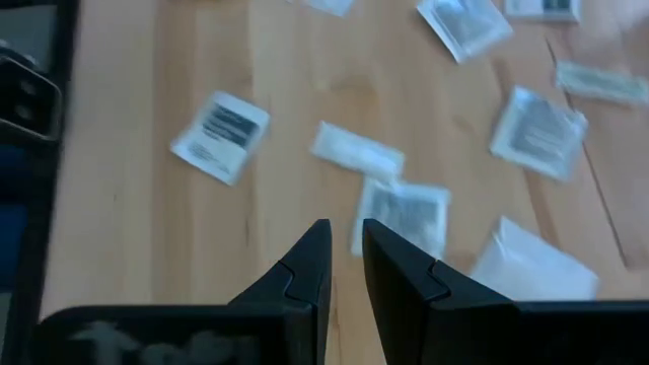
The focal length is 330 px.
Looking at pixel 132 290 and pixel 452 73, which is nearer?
pixel 132 290

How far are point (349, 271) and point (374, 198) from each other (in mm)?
49

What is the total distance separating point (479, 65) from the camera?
0.239m

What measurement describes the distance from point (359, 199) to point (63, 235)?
19.8 cm

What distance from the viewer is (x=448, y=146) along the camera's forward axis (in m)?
0.223

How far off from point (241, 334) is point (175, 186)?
0.209m

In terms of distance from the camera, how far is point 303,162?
0.224 m

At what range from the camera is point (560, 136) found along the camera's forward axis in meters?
0.219

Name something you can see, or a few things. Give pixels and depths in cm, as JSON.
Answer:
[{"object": "packet", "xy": [407, 215], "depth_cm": 21.0}]

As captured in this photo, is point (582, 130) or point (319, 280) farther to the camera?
point (582, 130)

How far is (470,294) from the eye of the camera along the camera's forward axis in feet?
0.198

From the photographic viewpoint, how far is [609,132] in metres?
0.221

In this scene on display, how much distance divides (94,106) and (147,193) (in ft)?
0.273

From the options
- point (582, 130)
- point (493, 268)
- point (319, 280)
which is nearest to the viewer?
point (319, 280)

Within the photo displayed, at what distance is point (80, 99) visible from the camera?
0.245m

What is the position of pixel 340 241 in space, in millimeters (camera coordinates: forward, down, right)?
(209, 39, 11)

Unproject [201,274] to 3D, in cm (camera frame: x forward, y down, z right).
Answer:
(20.7, 5.9, -7.6)

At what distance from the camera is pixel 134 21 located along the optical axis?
263mm
